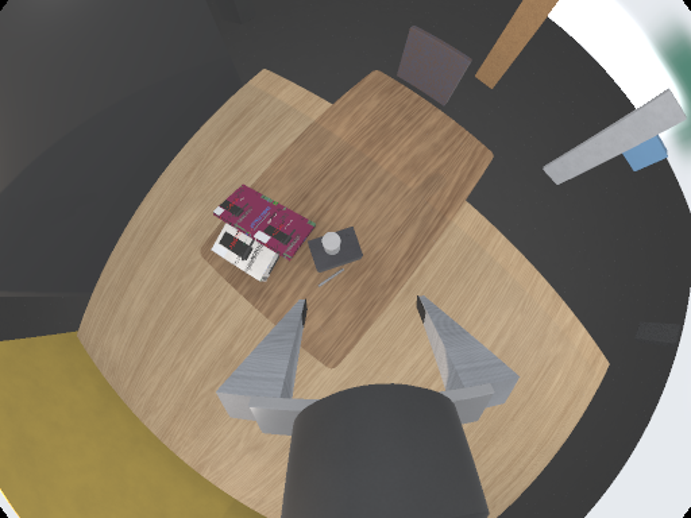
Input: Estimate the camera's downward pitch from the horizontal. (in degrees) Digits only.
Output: 84
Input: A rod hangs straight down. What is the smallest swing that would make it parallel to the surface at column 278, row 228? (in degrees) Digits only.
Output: 61
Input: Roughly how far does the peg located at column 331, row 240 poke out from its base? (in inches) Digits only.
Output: 2.0
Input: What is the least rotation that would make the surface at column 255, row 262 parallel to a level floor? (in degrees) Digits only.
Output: 0
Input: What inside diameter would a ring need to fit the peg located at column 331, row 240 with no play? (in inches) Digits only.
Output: 0.8
